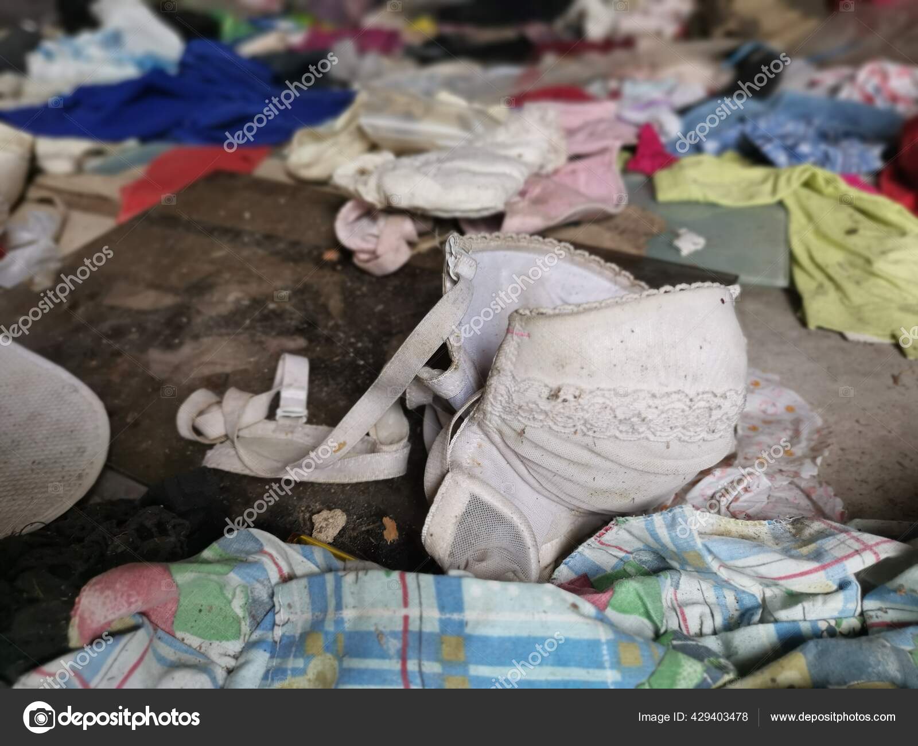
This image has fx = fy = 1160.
Looking at the picture, what's the actual width of the lace trim on bra @ (616, 411)?
Answer: ~0.031 m
Report the depth value at the red fabric @ (183, 174).
Answer: ~1.283 m
